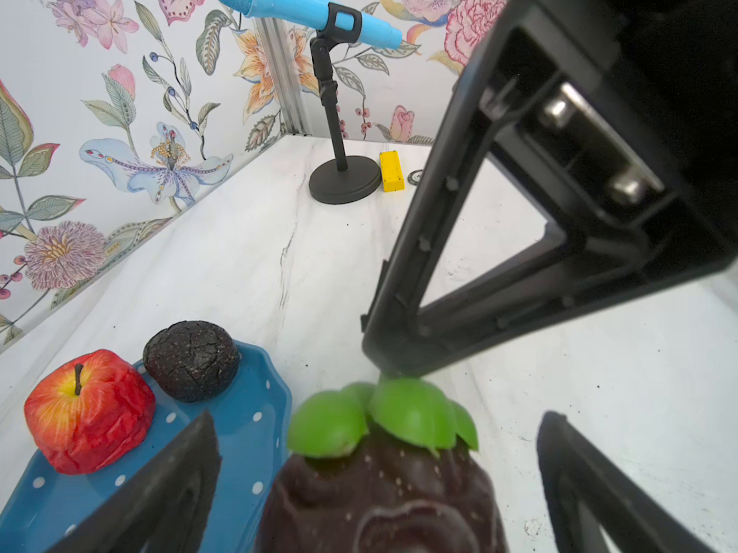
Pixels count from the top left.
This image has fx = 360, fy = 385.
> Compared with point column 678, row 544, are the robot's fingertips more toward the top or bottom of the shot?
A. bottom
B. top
B
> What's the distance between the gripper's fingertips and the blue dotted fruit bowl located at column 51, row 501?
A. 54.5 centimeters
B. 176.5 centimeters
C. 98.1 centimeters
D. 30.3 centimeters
D
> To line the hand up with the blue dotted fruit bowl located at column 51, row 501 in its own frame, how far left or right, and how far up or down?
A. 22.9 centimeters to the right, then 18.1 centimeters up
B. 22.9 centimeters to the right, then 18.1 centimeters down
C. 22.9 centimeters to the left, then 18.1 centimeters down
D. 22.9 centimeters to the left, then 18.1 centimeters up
C
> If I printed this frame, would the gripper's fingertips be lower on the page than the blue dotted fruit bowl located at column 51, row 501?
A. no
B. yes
A
